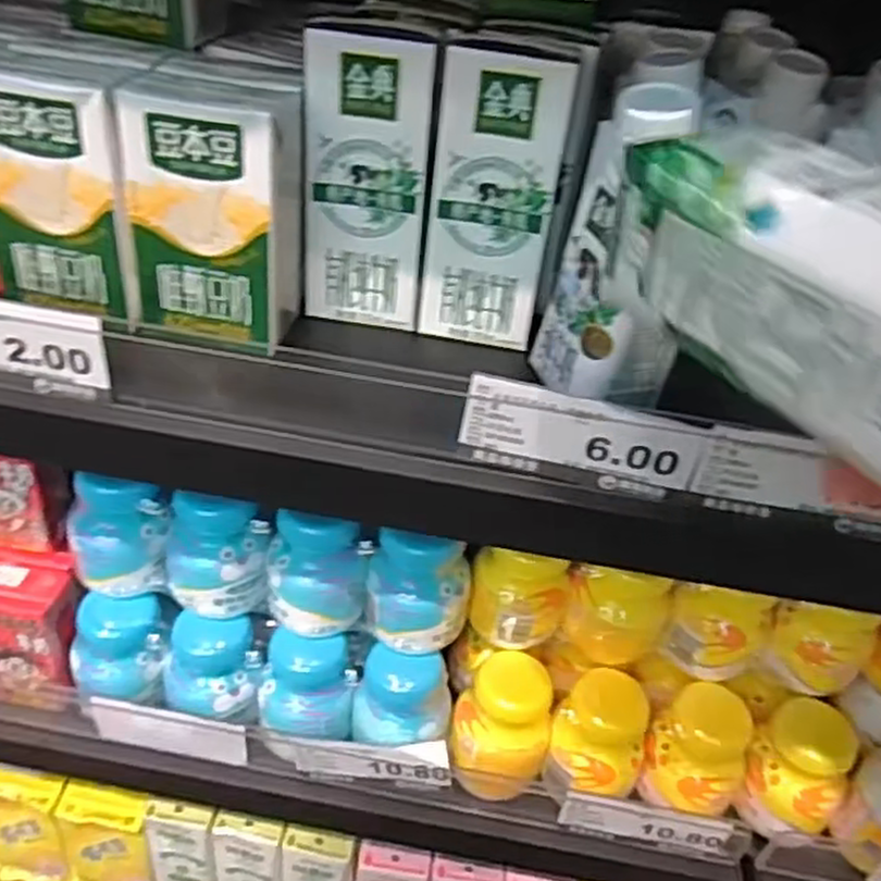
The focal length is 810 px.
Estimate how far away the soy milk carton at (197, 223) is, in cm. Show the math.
Opposite edges: (201, 59), (201, 340)
True size ≈ 12.2 cm
Apparent size = 340 − 59 = 281 px
Distance from the camera = focal length × true size ÷ apparent size = 810 × 12.2 ÷ 281 = 35.2 cm
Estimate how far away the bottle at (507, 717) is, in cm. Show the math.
Opposite edges: (508, 651), (494, 800)
True size ≈ 8.6 cm
Apparent size = √((508 − 494)² + (800 − 651)²) = 150 px
Distance from the camera = focal length × true size ÷ apparent size = 810 × 8.6 ÷ 150 = 46.4 cm
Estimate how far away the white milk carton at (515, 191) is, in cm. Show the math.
Opposite edges: (523, 38), (483, 345)
True size ≈ 14.4 cm
Apparent size = √((523 − 483)² + (345 − 38)²) = 310 px
Distance from the camera = focal length × true size ÷ apparent size = 810 × 14.4 ÷ 310 = 37.6 cm
